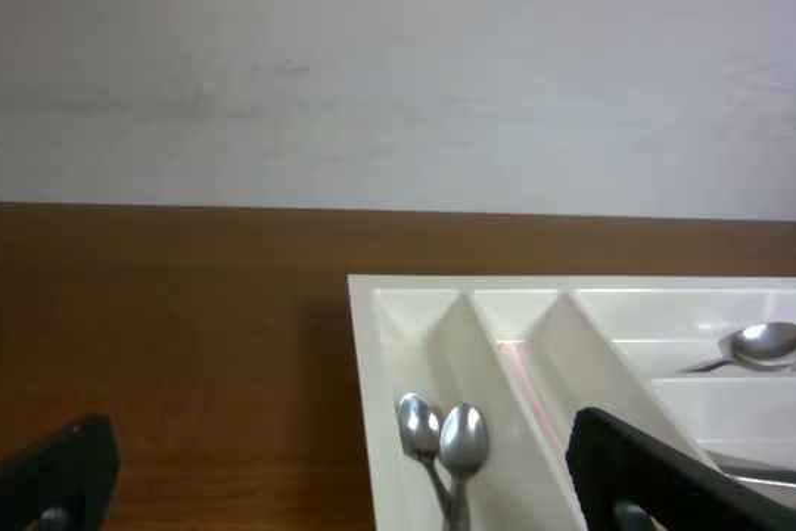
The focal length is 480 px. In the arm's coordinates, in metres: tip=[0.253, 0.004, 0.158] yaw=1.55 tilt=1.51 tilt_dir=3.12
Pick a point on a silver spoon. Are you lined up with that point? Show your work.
Silver spoon: at (419, 421)
Spot straight below the gripper: below the picture
Gap right in the picture ≈ 0.054 m
Gap up in the picture ≈ 0.147 m
Picture right, in the arm's axes = (cos(yaw), sin(yaw)) = (cos(1.55), sin(1.55)) = (0.021, 1.000)
Picture up, in the arm's axes = (-sin(yaw), cos(yaw)) = (-1.000, 0.021)
Move = gap right × picture right + gap up × picture up = 0.054 × (0.021, 1.000) + 0.147 × (-1.000, 0.021) = (-0.146, 0.057) m
New position = tip + move = (0.253, 0.004) + (-0.146, 0.057) = (0.107, 0.061) m
Length of the move = √((-0.146)² + 0.057²) = 0.157 m
Lined up (within 0.02 m)? 0.157 ≥ 0.02, so no
